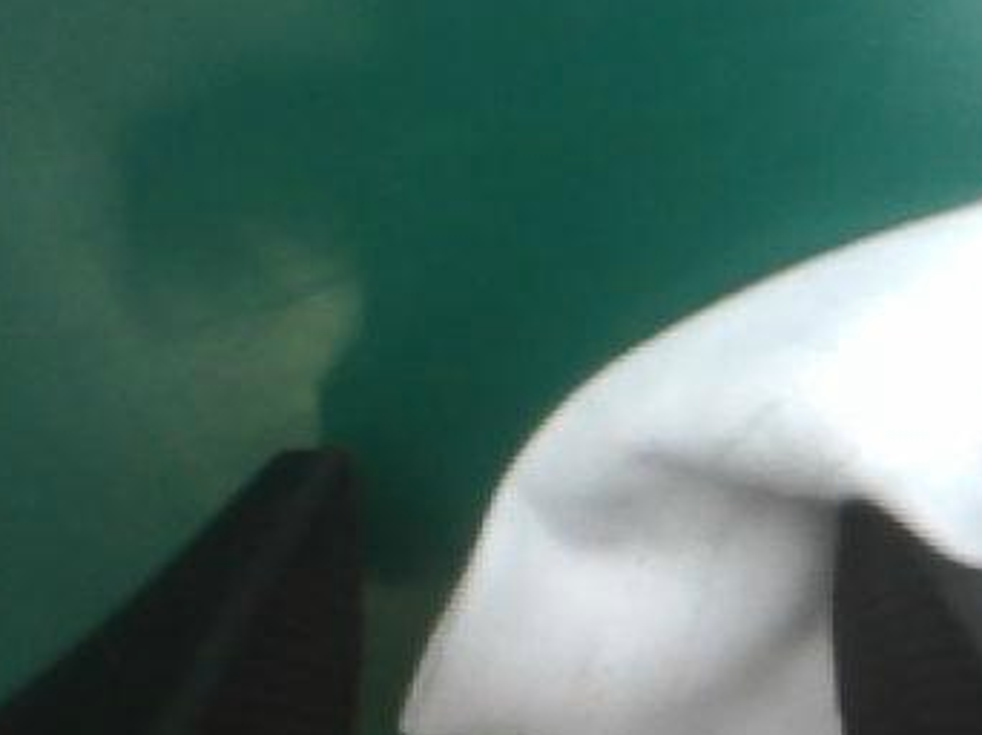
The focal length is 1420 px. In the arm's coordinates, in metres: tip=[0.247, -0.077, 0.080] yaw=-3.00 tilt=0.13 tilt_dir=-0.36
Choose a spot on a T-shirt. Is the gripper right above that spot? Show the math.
T-shirt: pixel (696, 607)
Spot straight below the gripper: (617, 538)
Gap right in the image ≈ 0.006 m
Gap up in the image ≈ -0.006 m
Image right, in the arm's axes = (cos(yaw), sin(yaw)) = (cos(-3.00), sin(-3.00)) = (-0.990, -0.141)
Image up, in the arm's axes = (-sin(yaw), cos(yaw)) = (0.141, -0.990)
Move = gap right * image right + gap up * image up = 0.006 * (-0.990, -0.141) + (-0.006) * (0.141, -0.990) = (-0.007, 0.005) m
Target = tip + move = (0.247, -0.077) + (-0.007, 0.005) = (0.240, -0.072) m
Distance to move = sqrt((-0.007)^2 + 0.005^2) = 0.009 m
Lined up (within 0.02 m)? 0.009 < 0.02, so yes
